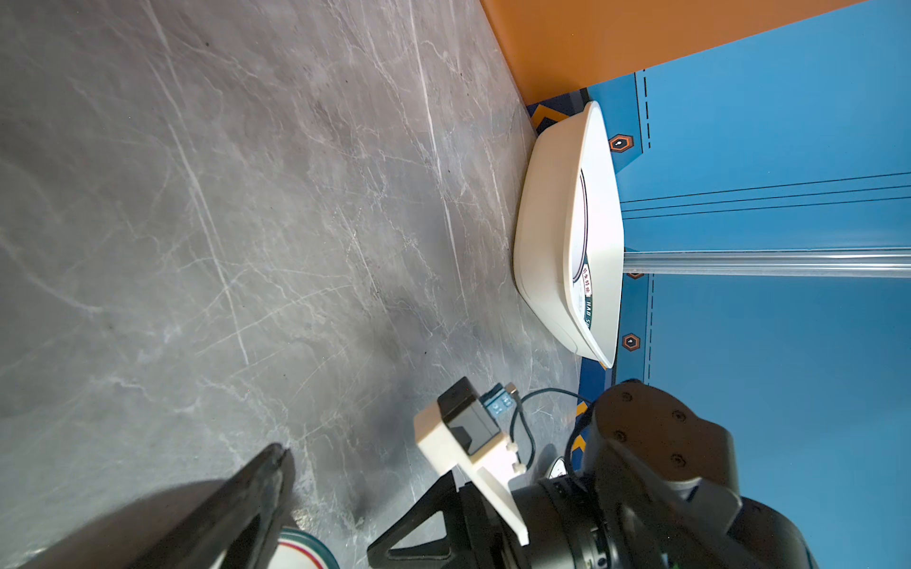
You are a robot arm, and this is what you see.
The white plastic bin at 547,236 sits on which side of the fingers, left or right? right
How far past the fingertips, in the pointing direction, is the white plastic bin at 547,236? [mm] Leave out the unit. 330
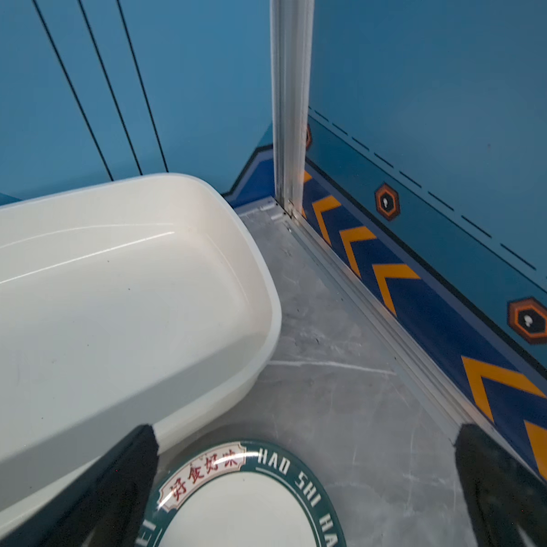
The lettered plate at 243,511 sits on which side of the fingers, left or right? left
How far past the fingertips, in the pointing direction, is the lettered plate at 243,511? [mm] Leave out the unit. 87
